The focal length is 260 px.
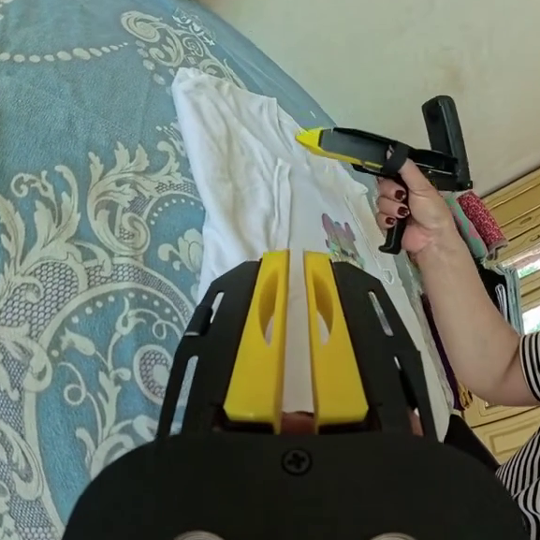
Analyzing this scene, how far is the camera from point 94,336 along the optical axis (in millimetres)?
160

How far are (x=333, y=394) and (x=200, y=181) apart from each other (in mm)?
276

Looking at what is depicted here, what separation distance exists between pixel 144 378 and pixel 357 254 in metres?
0.521

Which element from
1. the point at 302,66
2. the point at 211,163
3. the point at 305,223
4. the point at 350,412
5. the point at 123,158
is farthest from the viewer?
the point at 302,66

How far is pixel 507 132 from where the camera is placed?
113.4 cm

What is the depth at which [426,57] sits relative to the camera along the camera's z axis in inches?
29.86

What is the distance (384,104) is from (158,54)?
1052 mm

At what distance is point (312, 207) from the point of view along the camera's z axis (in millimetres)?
500

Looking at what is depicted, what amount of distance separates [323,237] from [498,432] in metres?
2.602

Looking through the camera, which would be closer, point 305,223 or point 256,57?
point 305,223

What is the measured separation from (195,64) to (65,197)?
0.404 meters

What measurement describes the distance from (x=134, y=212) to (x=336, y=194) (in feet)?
1.744

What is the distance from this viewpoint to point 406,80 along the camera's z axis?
0.868 meters

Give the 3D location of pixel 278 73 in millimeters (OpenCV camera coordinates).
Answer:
(14, -651, 730)

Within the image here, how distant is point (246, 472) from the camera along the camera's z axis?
4.6cm

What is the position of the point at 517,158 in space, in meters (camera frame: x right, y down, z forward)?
(1.944, -0.889, 1.378)

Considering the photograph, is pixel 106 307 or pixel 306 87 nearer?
pixel 106 307

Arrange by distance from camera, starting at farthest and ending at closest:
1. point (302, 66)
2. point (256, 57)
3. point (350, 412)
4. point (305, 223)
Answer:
point (302, 66), point (256, 57), point (305, 223), point (350, 412)

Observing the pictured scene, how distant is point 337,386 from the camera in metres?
0.067

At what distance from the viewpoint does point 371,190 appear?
0.965 metres

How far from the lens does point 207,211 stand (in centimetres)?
27.9

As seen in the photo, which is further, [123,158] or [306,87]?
[306,87]

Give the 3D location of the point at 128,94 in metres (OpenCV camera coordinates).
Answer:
(-0.183, -0.217, 0.261)
